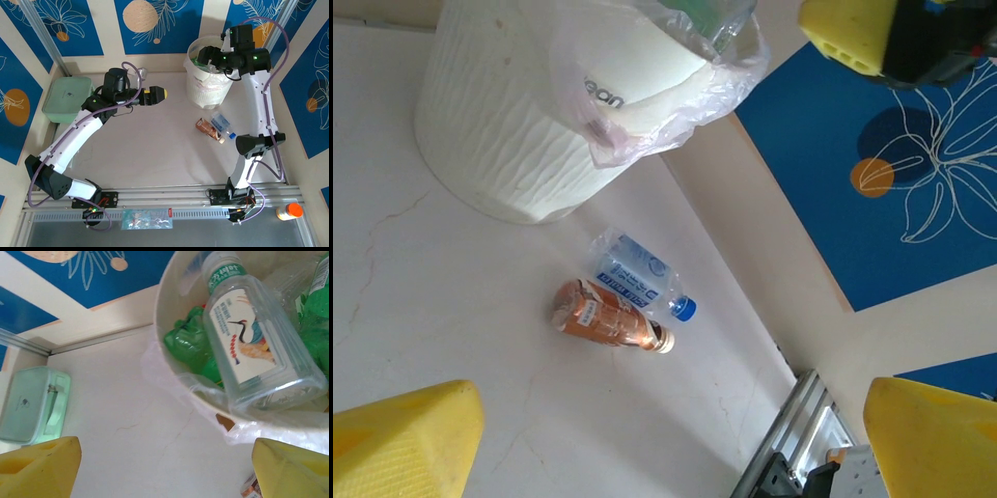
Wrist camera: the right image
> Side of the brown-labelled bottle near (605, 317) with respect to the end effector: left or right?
left
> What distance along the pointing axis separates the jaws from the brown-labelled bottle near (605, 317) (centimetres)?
29 cm
